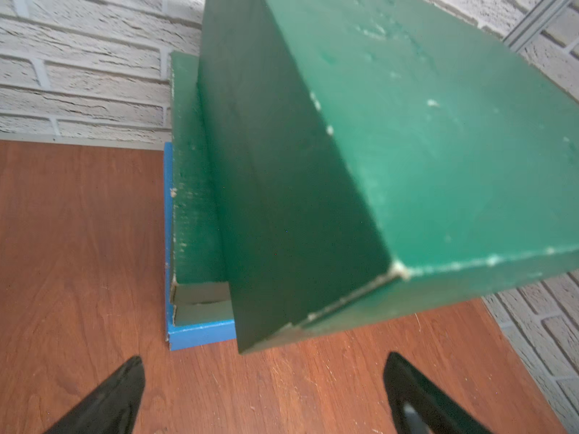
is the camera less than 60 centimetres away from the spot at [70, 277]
yes

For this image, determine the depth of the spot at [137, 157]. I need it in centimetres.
44.3 centimetres

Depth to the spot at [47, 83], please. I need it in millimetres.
345 millimetres

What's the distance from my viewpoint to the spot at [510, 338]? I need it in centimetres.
64.3 centimetres

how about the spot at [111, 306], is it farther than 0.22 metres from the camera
yes

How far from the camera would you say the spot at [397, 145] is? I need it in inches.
2.7 inches

